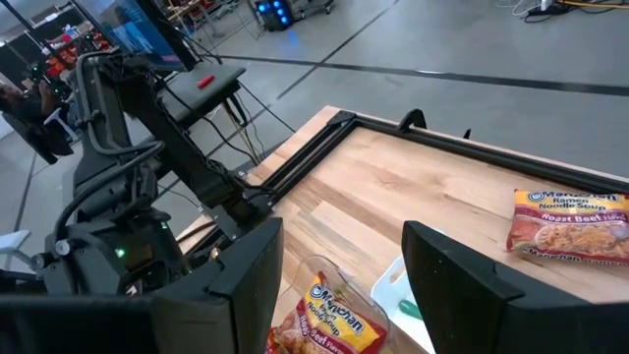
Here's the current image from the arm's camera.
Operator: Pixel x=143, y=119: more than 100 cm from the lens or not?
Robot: no
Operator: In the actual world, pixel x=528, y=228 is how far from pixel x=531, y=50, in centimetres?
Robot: 232.2 cm
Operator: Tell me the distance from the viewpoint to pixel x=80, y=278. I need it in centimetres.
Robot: 26.1 cm
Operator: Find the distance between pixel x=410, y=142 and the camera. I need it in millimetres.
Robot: 715 mm
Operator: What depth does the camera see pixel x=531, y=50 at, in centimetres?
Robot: 218.5 cm
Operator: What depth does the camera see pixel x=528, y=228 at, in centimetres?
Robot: 43.7 cm
